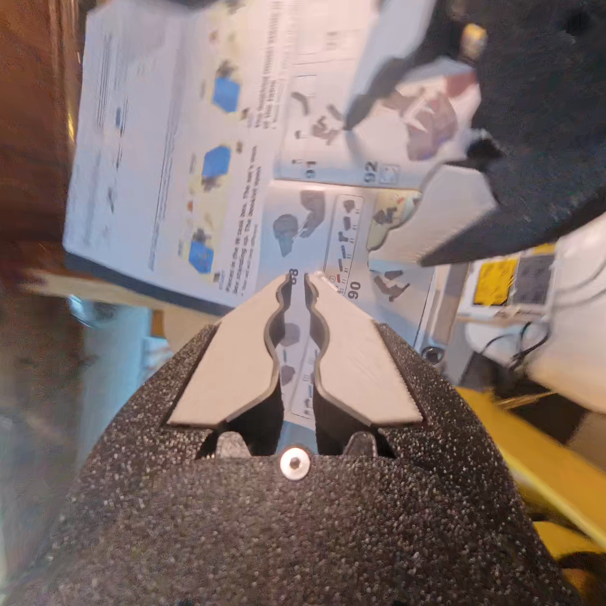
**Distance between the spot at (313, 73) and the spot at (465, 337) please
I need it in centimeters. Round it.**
33 centimeters

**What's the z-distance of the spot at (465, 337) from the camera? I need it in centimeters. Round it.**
34 centimeters

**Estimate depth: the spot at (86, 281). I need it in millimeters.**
2154 millimeters

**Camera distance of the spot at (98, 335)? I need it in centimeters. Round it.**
365 centimeters

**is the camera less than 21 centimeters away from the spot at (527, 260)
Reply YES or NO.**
NO

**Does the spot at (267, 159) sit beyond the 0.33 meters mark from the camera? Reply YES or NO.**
NO

